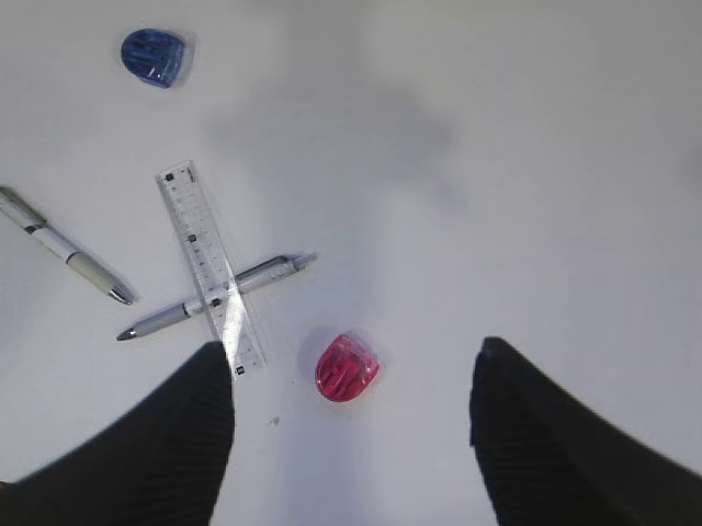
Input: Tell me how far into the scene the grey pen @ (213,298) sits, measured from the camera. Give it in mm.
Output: 382 millimetres.
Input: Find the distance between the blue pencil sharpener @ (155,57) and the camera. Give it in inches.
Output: 15.3 inches.
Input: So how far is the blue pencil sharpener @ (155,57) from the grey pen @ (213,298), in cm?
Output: 17.7 centimetres.
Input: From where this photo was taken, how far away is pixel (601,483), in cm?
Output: 6.7 centimetres.
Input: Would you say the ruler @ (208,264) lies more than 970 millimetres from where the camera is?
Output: No.
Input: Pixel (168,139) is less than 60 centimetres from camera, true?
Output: Yes.
